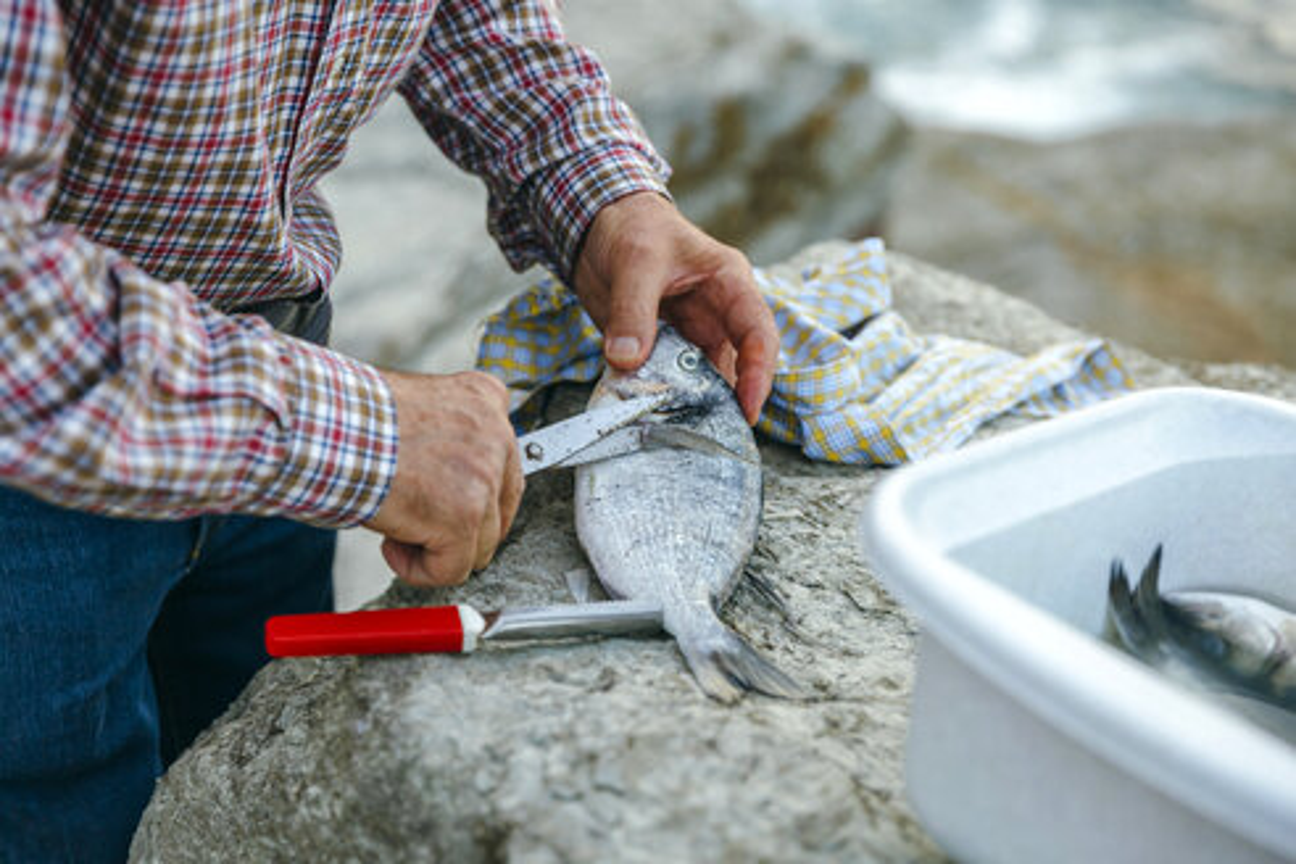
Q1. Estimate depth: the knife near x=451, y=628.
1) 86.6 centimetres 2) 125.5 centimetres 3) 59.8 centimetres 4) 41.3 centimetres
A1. 1)

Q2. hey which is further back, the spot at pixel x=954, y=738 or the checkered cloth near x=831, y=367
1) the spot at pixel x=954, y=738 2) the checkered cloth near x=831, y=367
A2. 2)

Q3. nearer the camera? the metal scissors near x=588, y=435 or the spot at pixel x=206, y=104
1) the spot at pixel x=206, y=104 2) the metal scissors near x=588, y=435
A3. 1)

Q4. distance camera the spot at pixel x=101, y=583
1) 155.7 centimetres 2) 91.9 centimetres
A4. 2)

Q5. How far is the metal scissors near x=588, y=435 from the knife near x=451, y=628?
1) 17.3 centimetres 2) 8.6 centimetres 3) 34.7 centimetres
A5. 1)

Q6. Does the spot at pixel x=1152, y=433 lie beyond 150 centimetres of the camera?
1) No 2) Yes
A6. 1)

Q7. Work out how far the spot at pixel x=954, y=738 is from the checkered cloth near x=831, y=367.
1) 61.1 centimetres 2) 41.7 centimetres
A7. 2)

